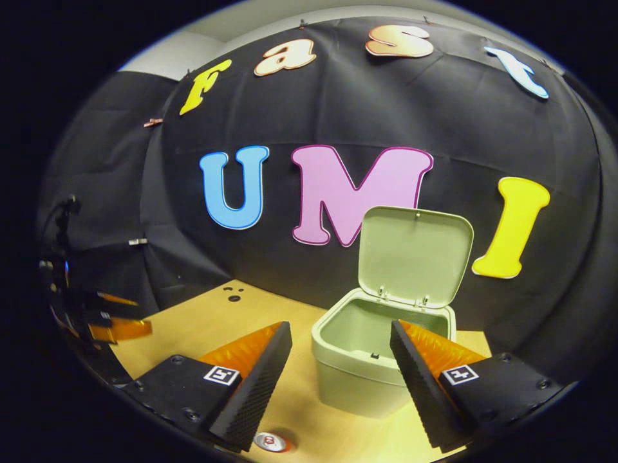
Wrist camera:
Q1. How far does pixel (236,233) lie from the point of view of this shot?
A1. about 71.7 cm

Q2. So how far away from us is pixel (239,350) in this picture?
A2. about 9.8 cm

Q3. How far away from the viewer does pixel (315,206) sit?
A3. about 53.6 cm

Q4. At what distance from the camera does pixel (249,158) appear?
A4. about 56.5 cm

